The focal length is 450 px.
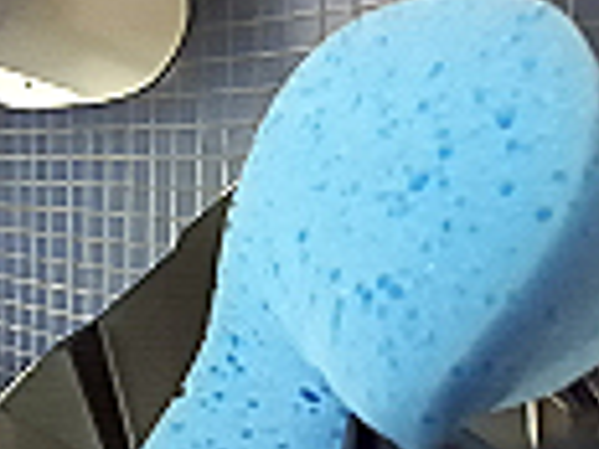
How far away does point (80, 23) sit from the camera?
0.615 m

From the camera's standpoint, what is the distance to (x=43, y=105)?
88.7 centimetres

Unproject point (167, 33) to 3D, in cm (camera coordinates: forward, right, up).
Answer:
(72.5, -20.9, 30.5)

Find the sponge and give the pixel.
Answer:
(446,198)

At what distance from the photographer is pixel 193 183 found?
75.1 centimetres

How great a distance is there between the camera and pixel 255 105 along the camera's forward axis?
69.2 cm

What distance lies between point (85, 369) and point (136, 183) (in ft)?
1.221

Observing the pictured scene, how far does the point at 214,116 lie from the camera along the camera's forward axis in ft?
2.380

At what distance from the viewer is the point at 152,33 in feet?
2.314

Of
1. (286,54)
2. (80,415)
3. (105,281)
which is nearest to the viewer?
(80,415)

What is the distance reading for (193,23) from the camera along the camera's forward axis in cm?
73.2

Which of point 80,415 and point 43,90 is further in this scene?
point 43,90

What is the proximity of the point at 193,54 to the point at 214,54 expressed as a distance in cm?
4.0

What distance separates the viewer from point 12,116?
0.938m

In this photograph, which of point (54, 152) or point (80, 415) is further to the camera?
point (54, 152)

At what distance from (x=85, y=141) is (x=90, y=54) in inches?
9.12

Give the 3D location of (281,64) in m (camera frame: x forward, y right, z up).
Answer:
(0.672, -0.026, 0.238)

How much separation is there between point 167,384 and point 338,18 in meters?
0.520
